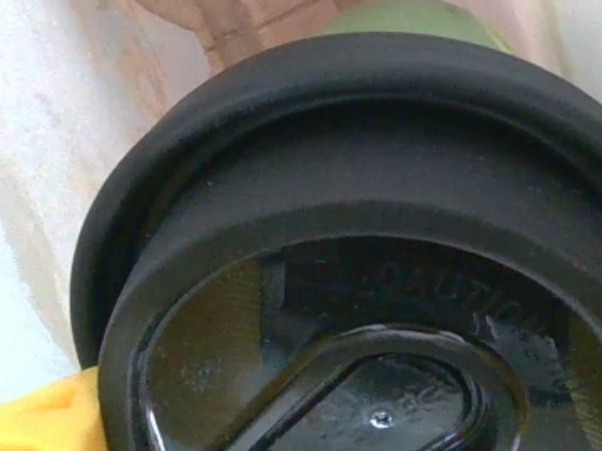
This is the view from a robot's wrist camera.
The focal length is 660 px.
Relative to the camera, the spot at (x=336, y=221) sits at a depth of seven centimetres.
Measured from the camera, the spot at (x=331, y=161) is seven centimetres away.
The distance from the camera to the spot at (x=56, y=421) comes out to eight centimetres.
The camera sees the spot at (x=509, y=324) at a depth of eight centimetres.
